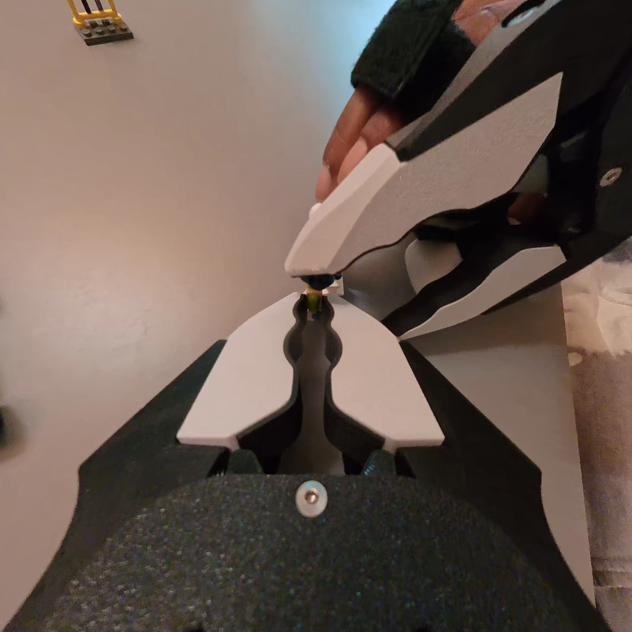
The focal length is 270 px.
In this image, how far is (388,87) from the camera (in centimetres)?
8.0

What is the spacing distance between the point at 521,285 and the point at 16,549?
0.234 m

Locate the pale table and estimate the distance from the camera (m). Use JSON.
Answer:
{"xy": [137, 205], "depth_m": 0.156}

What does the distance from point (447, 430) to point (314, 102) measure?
253 millimetres

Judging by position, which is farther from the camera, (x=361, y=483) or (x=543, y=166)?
(x=543, y=166)

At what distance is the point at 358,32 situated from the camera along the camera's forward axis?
0.259 metres

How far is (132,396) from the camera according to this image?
0.415 feet

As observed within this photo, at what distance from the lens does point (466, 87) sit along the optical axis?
0.062 metres

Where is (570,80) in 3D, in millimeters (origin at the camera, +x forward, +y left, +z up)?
(65, -62, 57)

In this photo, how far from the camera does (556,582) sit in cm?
4.3

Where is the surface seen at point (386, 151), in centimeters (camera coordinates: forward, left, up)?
(7.5, -2.0, 4.7)

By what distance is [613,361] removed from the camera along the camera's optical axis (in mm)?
186

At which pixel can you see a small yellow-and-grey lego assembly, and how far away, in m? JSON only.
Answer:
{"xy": [99, 25], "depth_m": 0.186}

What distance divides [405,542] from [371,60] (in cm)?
12.5

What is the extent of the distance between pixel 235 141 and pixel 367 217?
155 millimetres

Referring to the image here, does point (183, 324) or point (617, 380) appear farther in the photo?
point (617, 380)

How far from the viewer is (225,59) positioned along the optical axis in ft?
0.684

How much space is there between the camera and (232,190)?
0.174 meters
